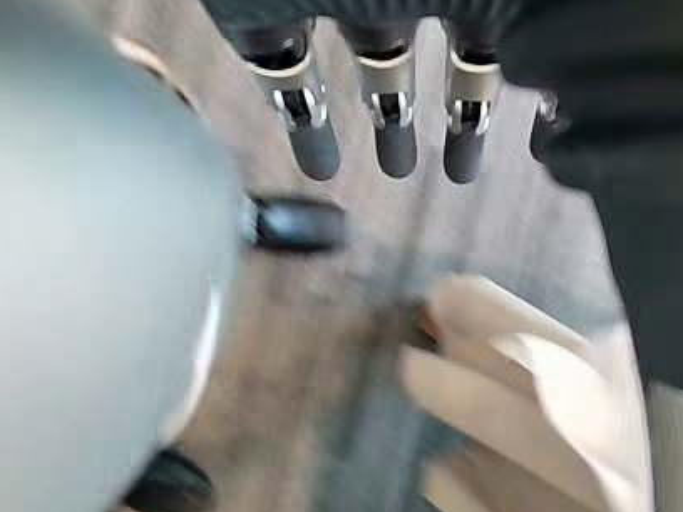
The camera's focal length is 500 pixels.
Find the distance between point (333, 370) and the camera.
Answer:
67.7 centimeters.
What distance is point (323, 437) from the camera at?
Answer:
68.2 centimeters.
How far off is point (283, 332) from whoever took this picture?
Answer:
66.7 centimeters.
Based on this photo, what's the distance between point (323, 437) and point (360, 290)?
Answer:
19.9 centimeters.
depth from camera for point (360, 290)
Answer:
67.0 centimeters.
